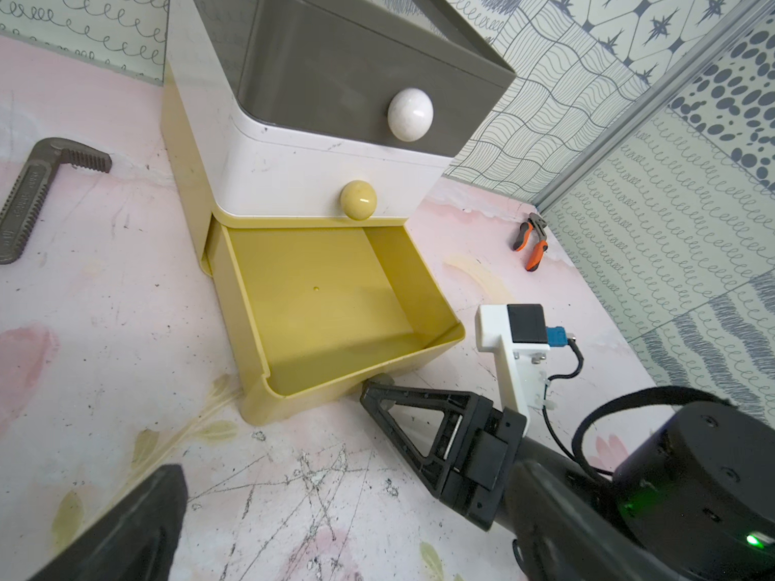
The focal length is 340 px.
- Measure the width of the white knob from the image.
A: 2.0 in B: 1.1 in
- B: 1.1 in
